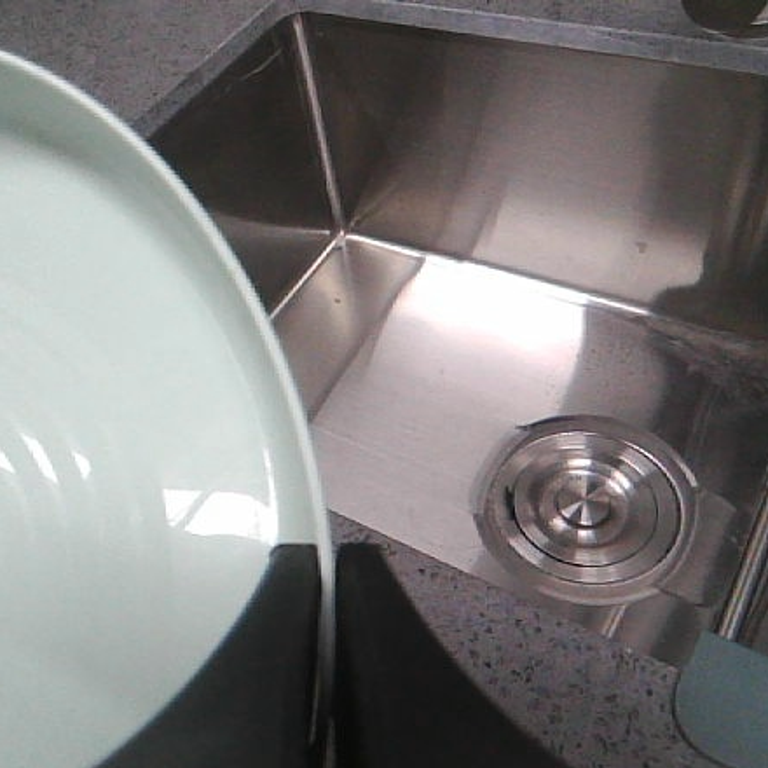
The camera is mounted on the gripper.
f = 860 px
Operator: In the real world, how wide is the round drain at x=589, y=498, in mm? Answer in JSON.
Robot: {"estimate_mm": 117}
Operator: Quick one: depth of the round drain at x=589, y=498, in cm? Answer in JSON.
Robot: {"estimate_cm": 54.8}
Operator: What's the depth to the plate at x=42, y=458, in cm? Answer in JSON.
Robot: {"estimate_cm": 15.9}
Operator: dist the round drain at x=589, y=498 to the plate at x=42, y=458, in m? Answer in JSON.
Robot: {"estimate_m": 0.449}
